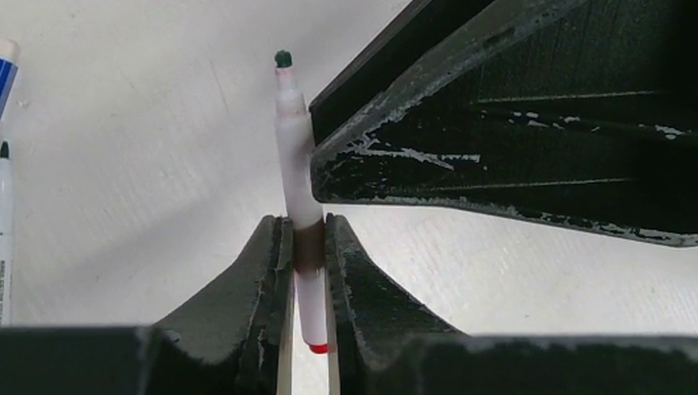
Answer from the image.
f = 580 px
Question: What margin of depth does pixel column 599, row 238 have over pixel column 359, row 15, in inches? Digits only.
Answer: 1.8

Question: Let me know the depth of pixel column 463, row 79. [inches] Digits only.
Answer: 4.3

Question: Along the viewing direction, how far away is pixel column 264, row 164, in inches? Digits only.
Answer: 9.8

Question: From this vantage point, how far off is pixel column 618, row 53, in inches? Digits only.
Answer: 4.1

